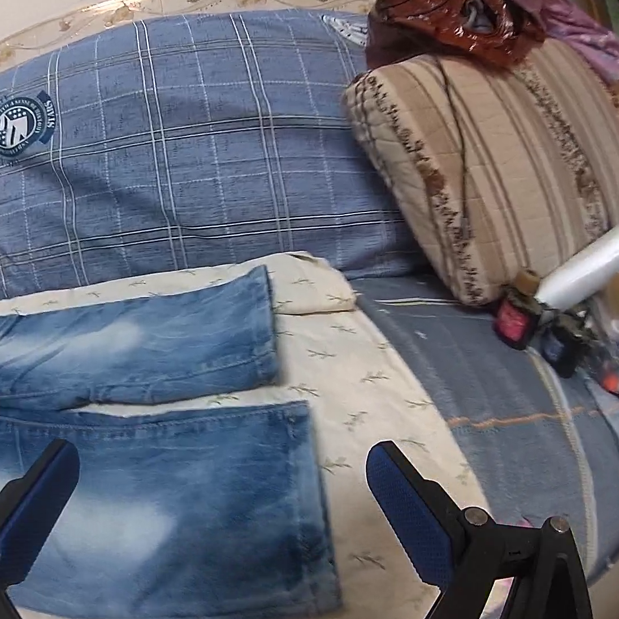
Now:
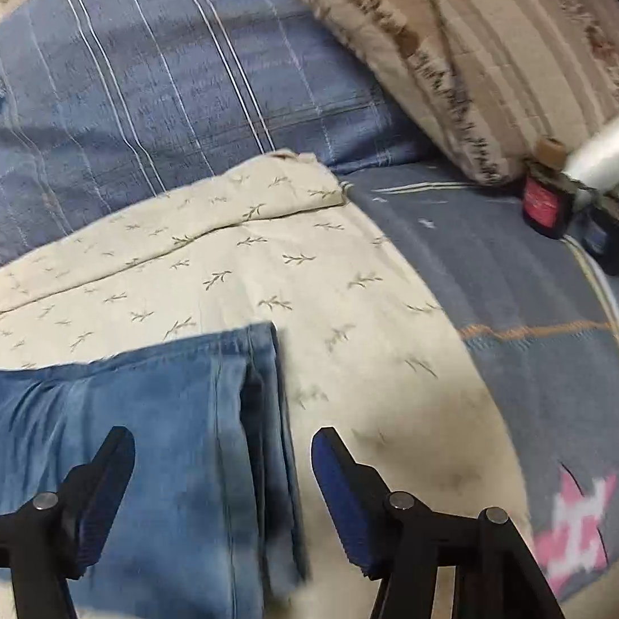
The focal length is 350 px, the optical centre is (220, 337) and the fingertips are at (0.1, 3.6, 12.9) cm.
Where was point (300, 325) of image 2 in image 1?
[324, 409]
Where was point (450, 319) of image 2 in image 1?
[440, 412]
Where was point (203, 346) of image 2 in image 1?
[250, 414]
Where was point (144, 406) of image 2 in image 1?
[177, 457]
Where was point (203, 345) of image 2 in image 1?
[250, 413]
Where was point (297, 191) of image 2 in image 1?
[318, 294]
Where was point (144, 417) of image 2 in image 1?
[173, 465]
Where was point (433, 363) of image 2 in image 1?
[426, 443]
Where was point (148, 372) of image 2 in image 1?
[194, 429]
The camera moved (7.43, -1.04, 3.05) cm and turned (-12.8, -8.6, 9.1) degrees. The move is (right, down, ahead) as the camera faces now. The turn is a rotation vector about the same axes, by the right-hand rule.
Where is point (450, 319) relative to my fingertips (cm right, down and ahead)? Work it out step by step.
Match in image 1: (440, 412)
Lens distortion: too large to triangulate
Depth ~ 19.3 cm
Right of the camera ~ 15.2 cm
Down from the camera ~ -1.2 cm
Offset = (right, down, depth) - fingertips = (15.2, -1.2, 19.3) - (0.1, 3.6, 12.9) = (15.1, -4.8, 6.4) cm
Would closing now pinch that exact spot? no
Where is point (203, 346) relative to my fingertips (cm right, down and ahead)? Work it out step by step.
Match in image 1: (250, 414)
Lens distortion: small
Corrected for the turn = (250, 414) rotated by (12.8, 8.6, -9.1) degrees = (309, 326)
Disparity in x = 309 - 203 = 106 px
Pixels from centre = 309 - 220 = 89 px
Depth = (focal length * move right - pixels from centre * move ahead) / disparity = (350 * 7.43 - 89 * 3.05) / 106 = (2600.5 - 271.45) / 106 = 2329.05 / 106 = 22.0 cm
Right of the camera = (x - centre x) * depth / focal length = (203 - 220) * 22.0 / 350 = -1.1 cm
Down from the camera = (y - centre y) * depth / focal length = (346 - 337) * 22.0 / 350 = 0.6 cm
Offset = (right, down, depth) - fingertips = (-1.1, 0.6, 22.0) - (0.1, 3.6, 12.9) = (-1.2, -3.0, 9.1) cm
Would closing now pinch that exact spot? no
